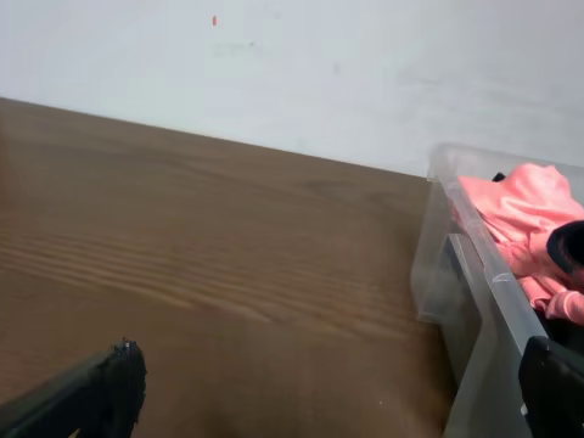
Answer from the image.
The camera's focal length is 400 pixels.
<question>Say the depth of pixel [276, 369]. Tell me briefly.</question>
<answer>Depth: 285 millimetres.</answer>
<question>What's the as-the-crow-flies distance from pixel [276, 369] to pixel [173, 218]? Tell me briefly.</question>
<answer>Around 214 millimetres.</answer>
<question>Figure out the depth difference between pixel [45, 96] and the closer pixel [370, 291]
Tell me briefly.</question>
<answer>Around 260 millimetres deeper.</answer>
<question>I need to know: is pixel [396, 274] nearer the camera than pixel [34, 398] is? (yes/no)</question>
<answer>No</answer>
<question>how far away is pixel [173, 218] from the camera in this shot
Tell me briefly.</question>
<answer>Estimated at 430 millimetres.</answer>
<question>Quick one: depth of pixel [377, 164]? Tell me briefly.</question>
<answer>Roughly 615 millimetres.</answer>
